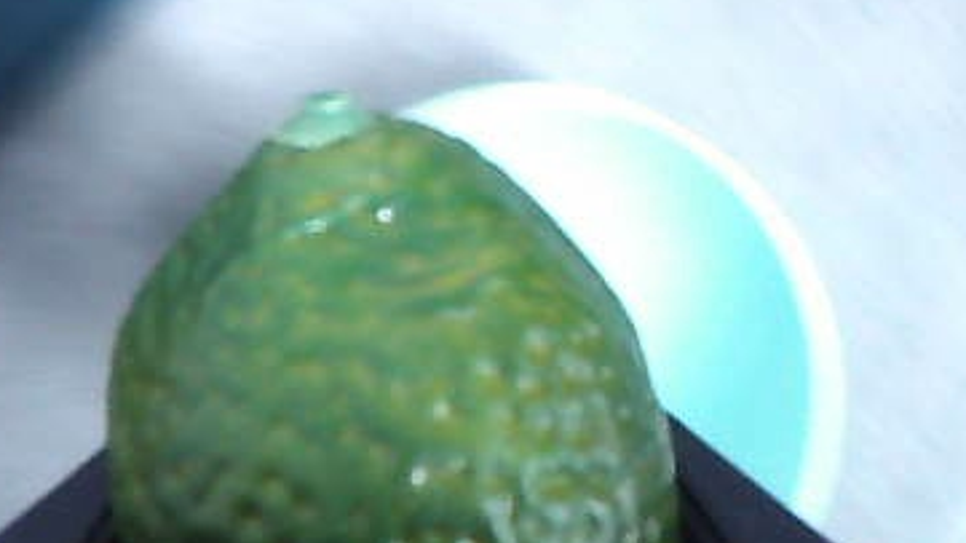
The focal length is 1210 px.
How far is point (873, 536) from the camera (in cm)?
31.0
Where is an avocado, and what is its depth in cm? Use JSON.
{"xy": [392, 474], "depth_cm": 8.1}
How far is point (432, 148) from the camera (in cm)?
10.2
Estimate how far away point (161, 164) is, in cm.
29.7
